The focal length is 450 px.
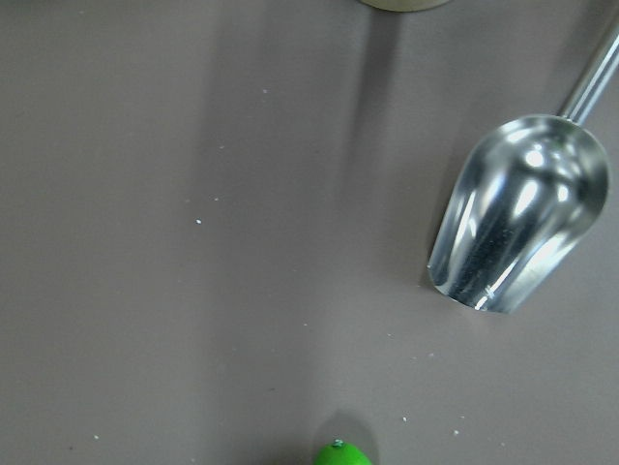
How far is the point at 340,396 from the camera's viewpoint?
1.166 ft

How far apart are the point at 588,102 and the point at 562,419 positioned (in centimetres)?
23.6

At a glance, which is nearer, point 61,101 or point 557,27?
point 557,27

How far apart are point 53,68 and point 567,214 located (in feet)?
1.371

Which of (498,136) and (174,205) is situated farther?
(174,205)

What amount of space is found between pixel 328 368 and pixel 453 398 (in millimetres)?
100

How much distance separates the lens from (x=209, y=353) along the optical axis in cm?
36.3

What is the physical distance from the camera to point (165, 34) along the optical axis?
0.365 m

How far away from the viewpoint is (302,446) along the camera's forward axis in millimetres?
358

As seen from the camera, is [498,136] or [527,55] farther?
[527,55]

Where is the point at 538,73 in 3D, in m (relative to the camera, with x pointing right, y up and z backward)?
(0.175, 0.121, -0.343)

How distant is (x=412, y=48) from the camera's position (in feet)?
1.148

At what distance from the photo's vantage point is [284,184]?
0.358 m

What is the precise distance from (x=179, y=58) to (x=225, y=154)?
0.087 metres

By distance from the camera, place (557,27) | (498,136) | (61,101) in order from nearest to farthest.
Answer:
(498,136)
(557,27)
(61,101)

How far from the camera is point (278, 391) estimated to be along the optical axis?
0.359m

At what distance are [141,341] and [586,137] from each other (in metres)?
0.366

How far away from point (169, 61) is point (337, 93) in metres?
0.139

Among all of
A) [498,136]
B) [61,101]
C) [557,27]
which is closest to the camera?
[498,136]

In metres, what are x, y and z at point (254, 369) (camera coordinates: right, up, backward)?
(-0.045, -0.112, -0.361)

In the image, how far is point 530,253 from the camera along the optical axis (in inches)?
12.69

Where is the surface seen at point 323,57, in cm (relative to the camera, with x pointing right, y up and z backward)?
(1.0, 13.8, -35.5)

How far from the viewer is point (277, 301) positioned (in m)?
0.359
